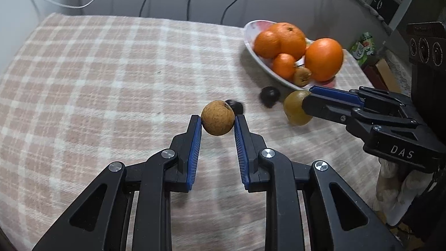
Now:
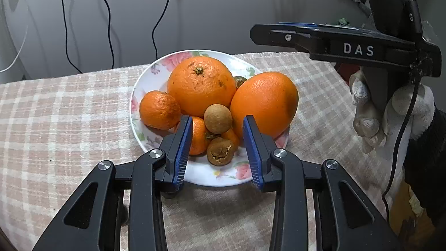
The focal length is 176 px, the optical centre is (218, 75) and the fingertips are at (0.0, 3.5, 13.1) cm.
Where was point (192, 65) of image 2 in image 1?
[285, 25]
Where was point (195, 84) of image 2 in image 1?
[289, 34]
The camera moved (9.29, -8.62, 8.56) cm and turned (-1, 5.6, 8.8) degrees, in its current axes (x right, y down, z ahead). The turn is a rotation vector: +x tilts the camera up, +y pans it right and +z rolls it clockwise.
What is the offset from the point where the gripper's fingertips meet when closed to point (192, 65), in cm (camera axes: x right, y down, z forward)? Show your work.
Same point in image 1: (285, 25)
Lens distortion: too large to triangulate
Depth ≈ 17.6 cm
Right of the camera = (x - centre x) × depth / focal length = (192 - 218) × 17.6 / 176 = -2.6 cm
Down from the camera = (y - centre y) × depth / focal length = (65 - 75) × 17.6 / 176 = -1.0 cm
Offset = (right, down, depth) - fingertips = (-2.6, -1.0, 17.6) - (0.0, 3.5, 13.1) = (-2.6, -4.5, 4.5) cm
Is that point where the fingertips would close? no
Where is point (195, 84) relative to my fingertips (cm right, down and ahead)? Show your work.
Same point in image 1: (289, 34)
Lens distortion: too large to triangulate
Depth ≈ 16.3 cm
Right of the camera = (x - centre x) × depth / focal length = (195 - 218) × 16.3 / 176 = -2.1 cm
Down from the camera = (y - centre y) × depth / focal length = (84 - 75) × 16.3 / 176 = 0.8 cm
Offset = (right, down, depth) - fingertips = (-2.1, 0.8, 16.3) - (0.0, 3.5, 13.1) = (-2.1, -2.7, 3.2) cm
Is that point where the fingertips would close? no
